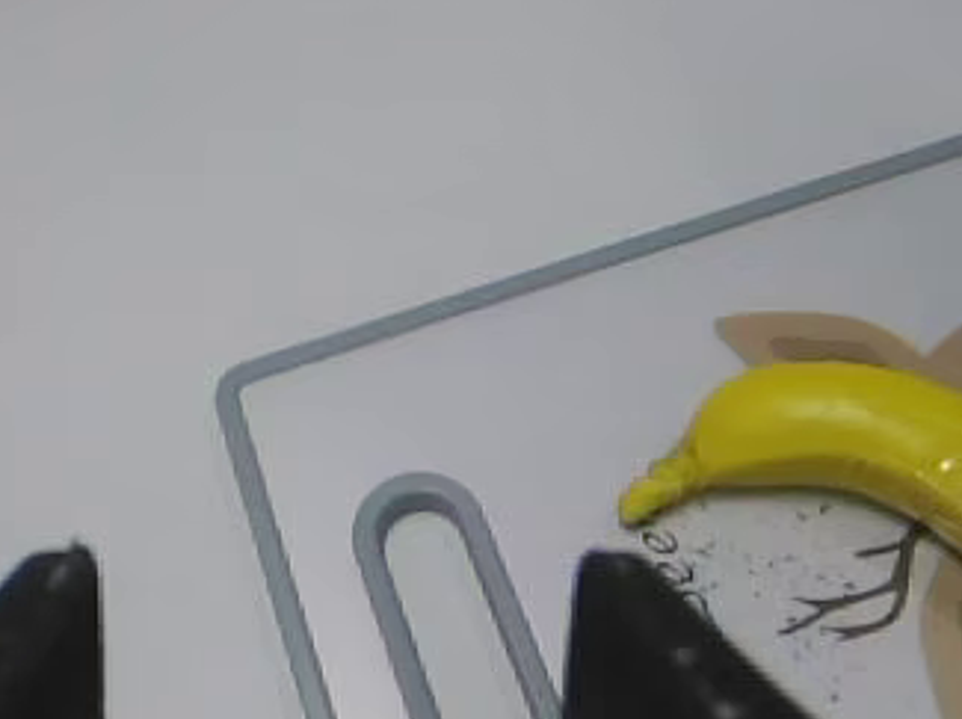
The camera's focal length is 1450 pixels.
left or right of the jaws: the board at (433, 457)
Right
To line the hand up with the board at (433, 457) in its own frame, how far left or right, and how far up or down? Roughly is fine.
4 cm right, 14 cm down
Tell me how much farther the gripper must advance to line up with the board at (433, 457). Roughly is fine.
About 30 cm
